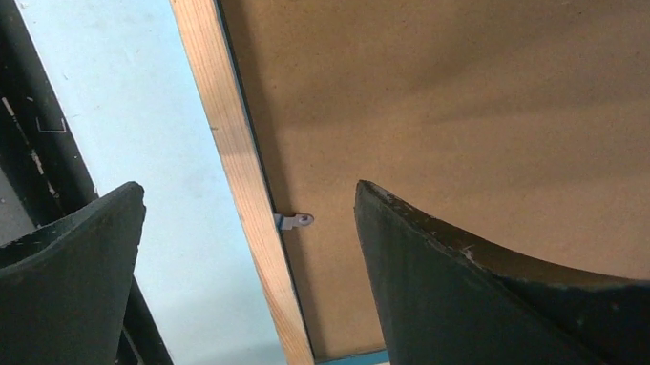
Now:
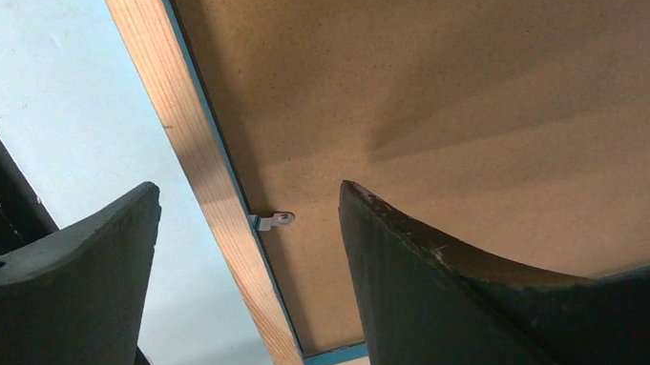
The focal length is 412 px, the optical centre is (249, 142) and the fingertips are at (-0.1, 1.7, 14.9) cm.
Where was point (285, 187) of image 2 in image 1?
[307, 190]
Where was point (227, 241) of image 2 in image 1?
[254, 235]
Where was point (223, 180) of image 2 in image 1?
[255, 180]
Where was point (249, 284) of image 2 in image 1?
[271, 278]
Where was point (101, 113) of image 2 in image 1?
[158, 117]
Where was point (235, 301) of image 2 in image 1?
[254, 300]
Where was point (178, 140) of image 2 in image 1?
[222, 141]
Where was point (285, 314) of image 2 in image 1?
[301, 314]
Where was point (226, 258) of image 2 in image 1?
[252, 252]
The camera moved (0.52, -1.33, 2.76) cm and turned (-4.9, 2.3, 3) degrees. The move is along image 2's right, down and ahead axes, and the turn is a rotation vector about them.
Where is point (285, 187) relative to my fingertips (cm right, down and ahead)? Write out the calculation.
Same point in image 1: (307, 190)
Lens distortion: small
Without the rotation = (307, 190) rotated by (4.9, -2.3, -3) degrees = (291, 152)
Disparity in y = 152 - 187 = -35 px
Pixels from centre = 152 - 142 = 10 px
Depth = (focal length · move down - pixels from centre · move ahead) / disparity = (412 · (-1.33) - 10 · 2.76) / (-35) = (-547.96 - 27.6) / (-35) = -575.56 / (-35) = 16.4 cm
Right of the camera = (x - centre x) · depth / focal length = (285 - 249) · 16.4 / 412 = 1.4 cm
Down from the camera = (y - centre y) · depth / focal length = (187 - 142) · 16.4 / 412 = 1.8 cm
From the fingertips = (right, down, depth) - fingertips = (1.4, 1.8, 16.4) - (-0.1, 1.7, 14.9) = (1.5, 0.1, 1.5) cm
Would the fingertips close on that exact spot? maybe
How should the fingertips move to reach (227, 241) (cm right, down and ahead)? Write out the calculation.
Same point in image 1: (254, 235)
Lens distortion: small
Without the rotation = (254, 235) rotated by (4.9, -2.3, -3) degrees = (241, 199)
Disparity in y = 199 - 241 = -42 px
Pixels from centre = 199 - 142 = 57 px
Depth = (focal length · move down - pixels from centre · move ahead) / disparity = (412 · (-1.33) - 57 · 2.76) / (-42) = (-547.96 - 157.32) / (-42) = -705.28 / (-42) = 16.8 cm
Right of the camera = (x - centre x) · depth / focal length = (227 - 249) · 16.8 / 412 = -0.9 cm
Down from the camera = (y - centre y) · depth / focal length = (241 - 142) · 16.8 / 412 = 4.0 cm
From the fingertips = (right, down, depth) - fingertips = (-0.9, 4.0, 16.8) - (-0.1, 1.7, 14.9) = (-0.8, 2.3, 1.9) cm
Would the fingertips close on that exact spot? no
